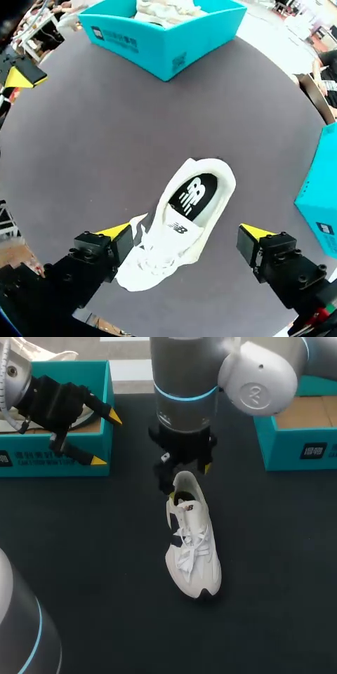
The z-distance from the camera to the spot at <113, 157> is 10.9 inches.
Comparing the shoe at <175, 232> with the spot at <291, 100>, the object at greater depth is the spot at <291, 100>.
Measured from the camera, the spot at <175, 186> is 7.2 inches away.
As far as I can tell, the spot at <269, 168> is 10.4 inches from the camera.
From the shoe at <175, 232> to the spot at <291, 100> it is 17.4 inches.
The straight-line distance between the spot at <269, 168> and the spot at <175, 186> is 8.7 inches.
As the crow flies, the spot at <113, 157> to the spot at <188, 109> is 6.9 inches.
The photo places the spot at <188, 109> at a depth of 10.9 inches.
